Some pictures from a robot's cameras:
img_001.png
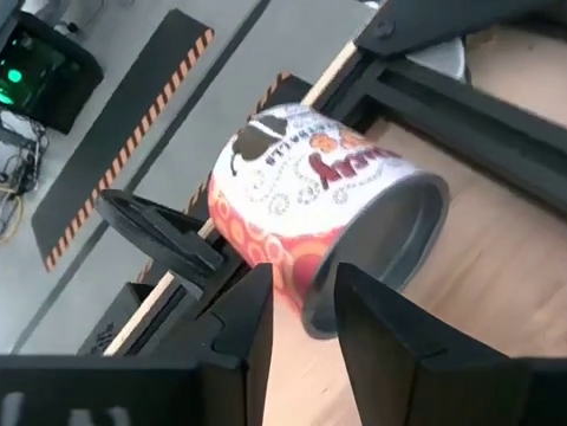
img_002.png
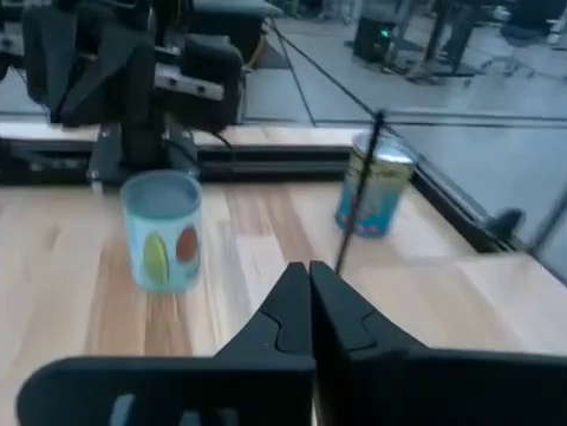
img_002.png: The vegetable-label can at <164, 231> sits 1.0 ft from the camera.
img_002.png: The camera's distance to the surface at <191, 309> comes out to 1.1 ft.
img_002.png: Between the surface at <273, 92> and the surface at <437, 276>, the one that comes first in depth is the surface at <437, 276>.
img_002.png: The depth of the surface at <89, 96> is 0.7 ft.
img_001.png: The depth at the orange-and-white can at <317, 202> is 0.3 ft.
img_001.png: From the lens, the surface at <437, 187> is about 0.4 ft away.
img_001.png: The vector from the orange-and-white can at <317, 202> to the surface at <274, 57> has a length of 5.6 ft.
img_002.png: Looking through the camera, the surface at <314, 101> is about 10.3 ft away.
